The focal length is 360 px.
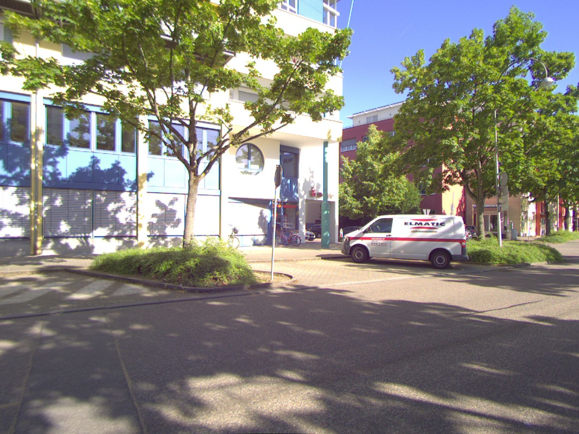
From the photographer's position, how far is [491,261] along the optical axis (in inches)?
584

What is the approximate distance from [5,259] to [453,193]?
46439 millimetres

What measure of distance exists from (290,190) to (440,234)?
39.9ft

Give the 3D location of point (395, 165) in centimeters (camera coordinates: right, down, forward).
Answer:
(527, -247, 1813)

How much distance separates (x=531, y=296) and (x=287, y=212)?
17932 millimetres

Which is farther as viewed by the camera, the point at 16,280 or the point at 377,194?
the point at 377,194

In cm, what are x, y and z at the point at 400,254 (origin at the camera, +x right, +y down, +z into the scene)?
(428, 140, 1402)

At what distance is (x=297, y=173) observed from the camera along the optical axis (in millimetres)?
24654

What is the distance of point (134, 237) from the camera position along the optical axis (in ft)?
51.9

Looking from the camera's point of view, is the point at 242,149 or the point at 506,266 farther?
the point at 242,149

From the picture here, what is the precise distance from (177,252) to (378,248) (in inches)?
320

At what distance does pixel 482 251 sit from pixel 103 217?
53.3 feet

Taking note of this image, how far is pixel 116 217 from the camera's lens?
15505 mm

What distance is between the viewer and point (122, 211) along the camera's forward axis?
15.6m

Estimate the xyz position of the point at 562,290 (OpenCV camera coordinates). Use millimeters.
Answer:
(6522, 1703, 8827)

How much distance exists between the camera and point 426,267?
13059mm

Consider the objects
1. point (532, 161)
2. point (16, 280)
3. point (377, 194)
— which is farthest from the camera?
point (377, 194)

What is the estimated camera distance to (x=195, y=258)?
8941 millimetres

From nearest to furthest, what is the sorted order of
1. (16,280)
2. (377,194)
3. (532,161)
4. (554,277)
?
1. (16,280)
2. (554,277)
3. (532,161)
4. (377,194)

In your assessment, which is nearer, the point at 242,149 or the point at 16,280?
the point at 16,280

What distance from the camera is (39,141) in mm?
13934

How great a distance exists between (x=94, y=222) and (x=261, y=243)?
920 centimetres

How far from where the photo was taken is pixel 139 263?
31.1 feet
